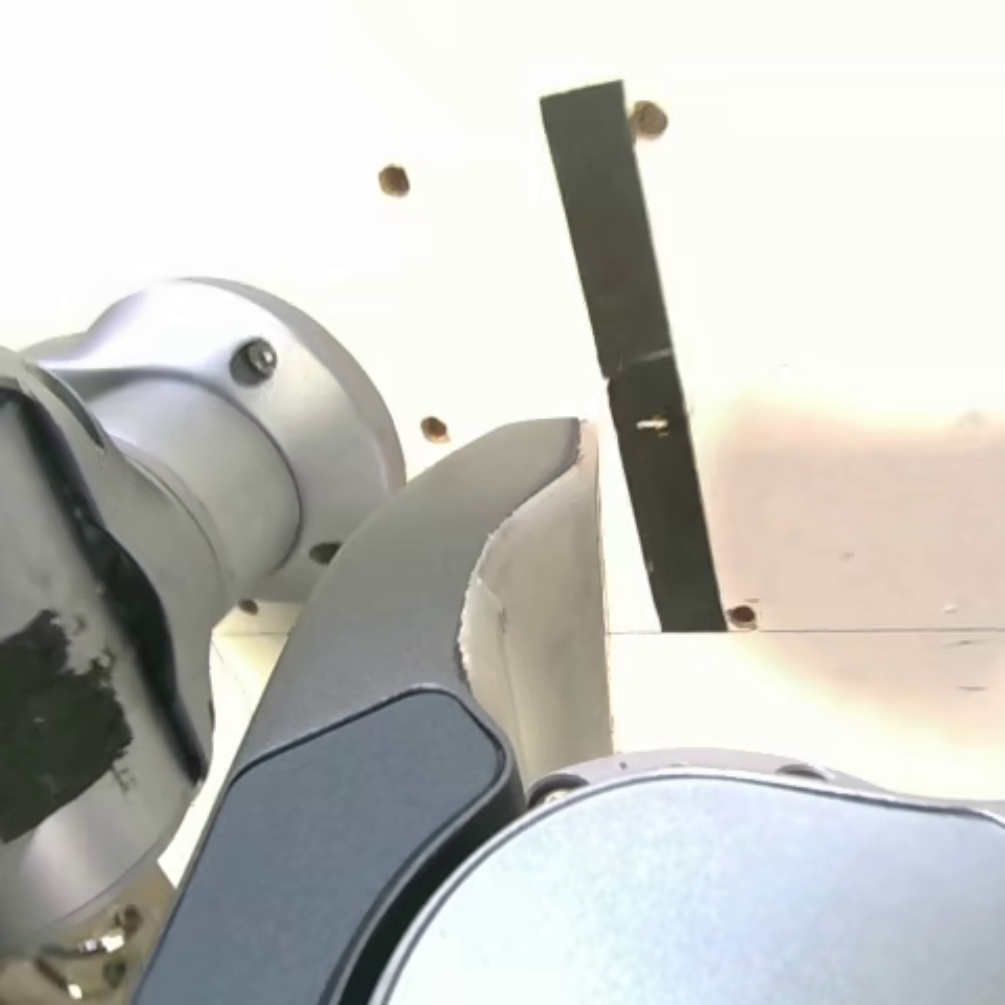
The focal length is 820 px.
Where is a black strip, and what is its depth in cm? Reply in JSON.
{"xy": [583, 120], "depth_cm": 18.1}
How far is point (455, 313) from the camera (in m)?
0.21
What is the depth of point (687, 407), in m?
0.21
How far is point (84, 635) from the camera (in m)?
0.16
